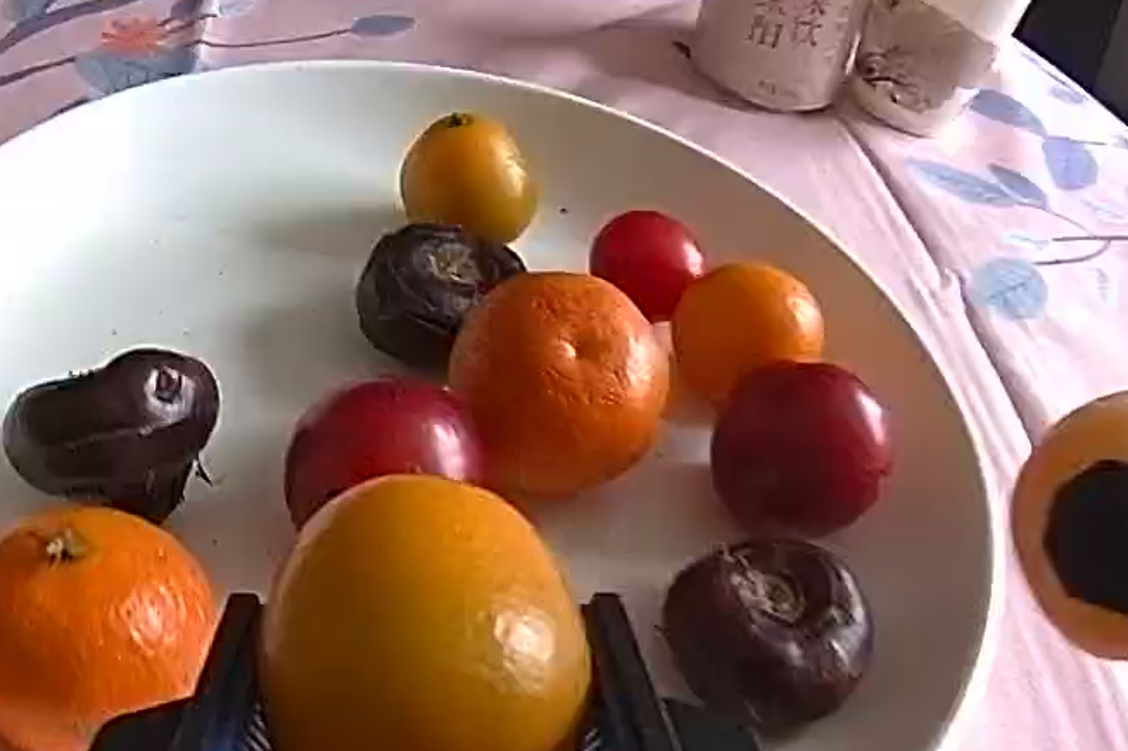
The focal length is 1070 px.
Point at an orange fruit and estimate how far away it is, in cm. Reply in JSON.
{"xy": [418, 629], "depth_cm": 9.8}
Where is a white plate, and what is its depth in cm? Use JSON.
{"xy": [208, 216], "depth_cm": 28.5}
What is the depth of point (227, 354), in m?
0.254
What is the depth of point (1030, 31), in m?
1.238
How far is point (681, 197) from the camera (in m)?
0.299
